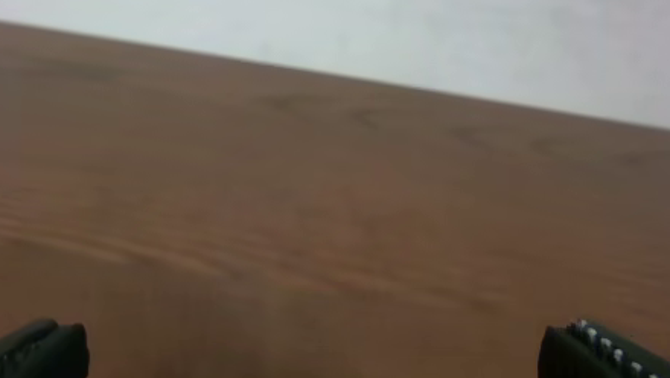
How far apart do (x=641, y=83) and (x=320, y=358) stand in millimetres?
558

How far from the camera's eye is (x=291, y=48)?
587mm

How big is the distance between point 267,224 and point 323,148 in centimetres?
12.5

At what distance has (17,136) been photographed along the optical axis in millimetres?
395

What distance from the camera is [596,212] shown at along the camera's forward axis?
45.6 cm

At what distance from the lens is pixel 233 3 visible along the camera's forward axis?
55.6cm

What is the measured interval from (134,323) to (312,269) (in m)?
0.116

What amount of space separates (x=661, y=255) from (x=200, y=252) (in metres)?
0.375

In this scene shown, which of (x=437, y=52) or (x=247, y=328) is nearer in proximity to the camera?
(x=247, y=328)

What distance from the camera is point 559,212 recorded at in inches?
17.55

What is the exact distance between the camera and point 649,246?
0.429 meters

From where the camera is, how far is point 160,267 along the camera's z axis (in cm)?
31.1

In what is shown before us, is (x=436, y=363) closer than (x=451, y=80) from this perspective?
Yes

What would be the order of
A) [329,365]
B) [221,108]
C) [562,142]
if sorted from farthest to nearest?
1. [562,142]
2. [221,108]
3. [329,365]

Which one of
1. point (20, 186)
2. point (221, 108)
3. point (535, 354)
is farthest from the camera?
point (221, 108)

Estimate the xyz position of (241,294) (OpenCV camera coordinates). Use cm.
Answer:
(-5.8, 6.5, 30.6)

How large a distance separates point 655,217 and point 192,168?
1.384 ft

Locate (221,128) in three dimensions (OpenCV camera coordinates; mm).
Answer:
(-107, -57, 460)

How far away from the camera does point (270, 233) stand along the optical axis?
0.355 m

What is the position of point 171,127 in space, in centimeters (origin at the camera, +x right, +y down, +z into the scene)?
(-15.1, -5.7, 44.7)

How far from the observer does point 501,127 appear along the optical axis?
0.569 m

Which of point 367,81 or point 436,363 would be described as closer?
point 436,363

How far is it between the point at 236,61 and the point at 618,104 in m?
0.481
